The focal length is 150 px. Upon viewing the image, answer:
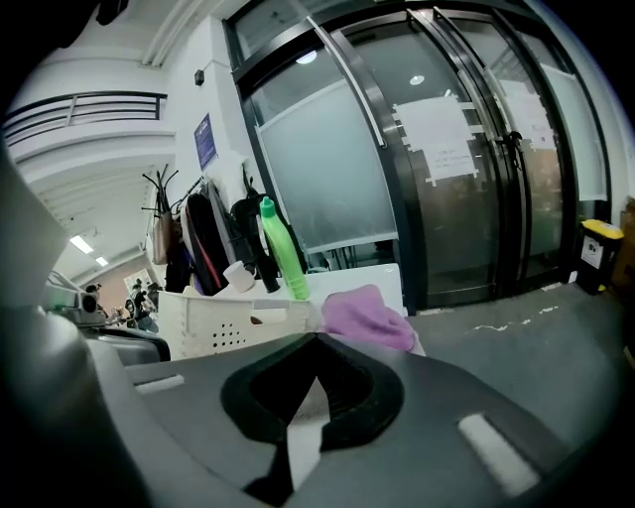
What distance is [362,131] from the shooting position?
2.777 feet

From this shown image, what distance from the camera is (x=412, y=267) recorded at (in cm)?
96.5

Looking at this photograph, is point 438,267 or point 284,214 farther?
point 284,214

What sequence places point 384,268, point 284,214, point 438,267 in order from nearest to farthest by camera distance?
point 384,268 < point 438,267 < point 284,214

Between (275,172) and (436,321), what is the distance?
5.967 feet

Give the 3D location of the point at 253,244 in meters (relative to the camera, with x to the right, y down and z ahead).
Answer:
(-0.183, -0.037, 0.410)

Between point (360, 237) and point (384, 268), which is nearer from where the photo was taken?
point (384, 268)

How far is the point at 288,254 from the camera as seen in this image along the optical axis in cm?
31.1

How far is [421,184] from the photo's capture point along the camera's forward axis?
2.641ft

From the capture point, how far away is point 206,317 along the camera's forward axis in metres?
0.143

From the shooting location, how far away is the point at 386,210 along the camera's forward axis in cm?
99.6

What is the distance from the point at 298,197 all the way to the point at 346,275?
105.1 centimetres

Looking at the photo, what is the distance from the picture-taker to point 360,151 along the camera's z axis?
0.909 metres

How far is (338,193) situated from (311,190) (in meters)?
0.236

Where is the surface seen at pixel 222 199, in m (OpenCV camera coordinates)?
(-0.606, -0.370, 0.834)

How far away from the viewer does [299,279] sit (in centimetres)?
33.1

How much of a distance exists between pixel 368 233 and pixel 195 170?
1704 millimetres
